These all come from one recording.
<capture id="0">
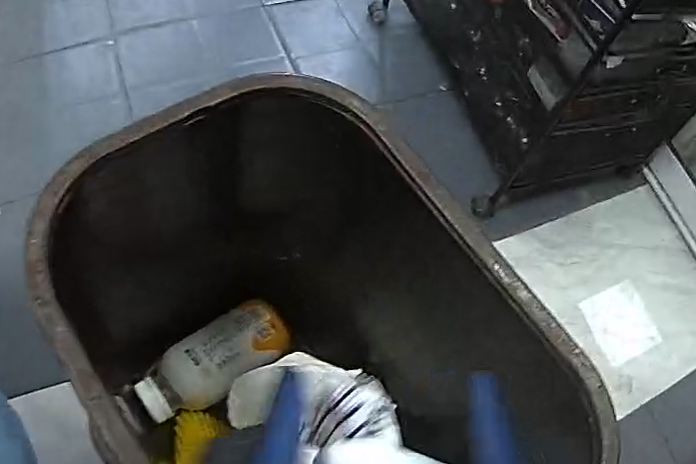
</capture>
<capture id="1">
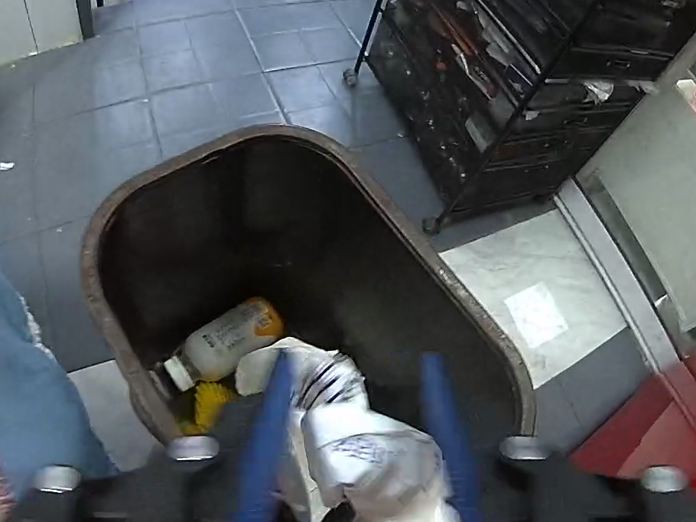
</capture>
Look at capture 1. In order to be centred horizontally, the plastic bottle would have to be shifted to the right.
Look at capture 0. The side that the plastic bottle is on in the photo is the left.
